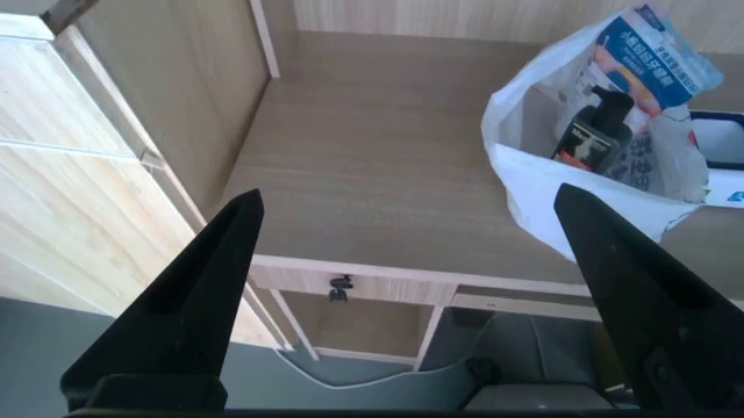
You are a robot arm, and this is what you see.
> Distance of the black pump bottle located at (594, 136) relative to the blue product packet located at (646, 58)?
roughly 11 centimetres
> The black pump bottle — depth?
roughly 44 centimetres
